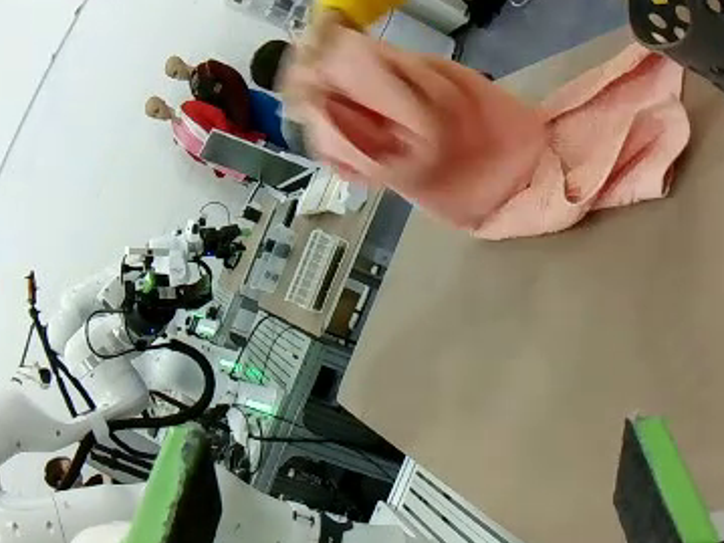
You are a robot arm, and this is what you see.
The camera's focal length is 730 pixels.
Which is at less depth: point 440,122 or point 565,428? Point 565,428
Who is nearer to the camera, point 357,392 or point 164,204? Point 357,392
i need the depth for point 585,481
A rough figure will do. 23 inches
Let me know the depth of point 355,249. A rough figure will do. 86 inches
From this vantage point, how far off is point 5,138? A rough figure will do. 154 inches
Give an estimate of the distance between point 565,428 and point 585,481. A rough figure will do. 3 inches
